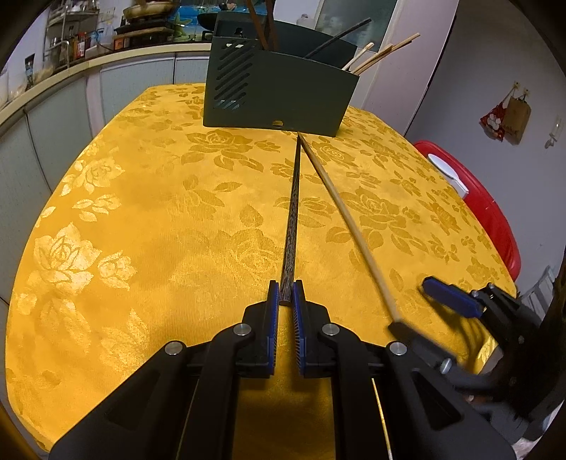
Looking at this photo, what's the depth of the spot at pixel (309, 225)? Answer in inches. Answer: 6.9 inches.
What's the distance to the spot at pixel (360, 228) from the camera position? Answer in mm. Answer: 190 millimeters.
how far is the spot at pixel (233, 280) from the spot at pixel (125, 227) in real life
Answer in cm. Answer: 9.3 centimeters.
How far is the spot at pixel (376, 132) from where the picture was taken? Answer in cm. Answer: 42.4 centimeters.
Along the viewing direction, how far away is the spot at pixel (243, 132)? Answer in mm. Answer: 263 millimeters.
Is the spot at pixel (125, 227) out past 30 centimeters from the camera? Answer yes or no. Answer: No.
